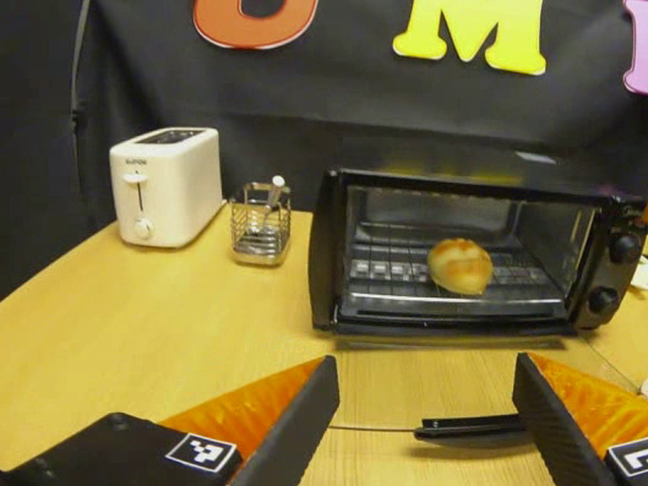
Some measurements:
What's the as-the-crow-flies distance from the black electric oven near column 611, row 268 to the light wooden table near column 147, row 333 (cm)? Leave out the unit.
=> 47.1
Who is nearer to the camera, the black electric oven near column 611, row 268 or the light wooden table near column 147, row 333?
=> black electric oven
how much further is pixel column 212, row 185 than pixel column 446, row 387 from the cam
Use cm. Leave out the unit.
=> 31.3
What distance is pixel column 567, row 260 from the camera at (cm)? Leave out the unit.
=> 35.3
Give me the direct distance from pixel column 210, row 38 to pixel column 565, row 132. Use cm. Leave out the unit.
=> 77.4
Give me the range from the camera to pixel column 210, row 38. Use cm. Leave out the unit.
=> 67.1
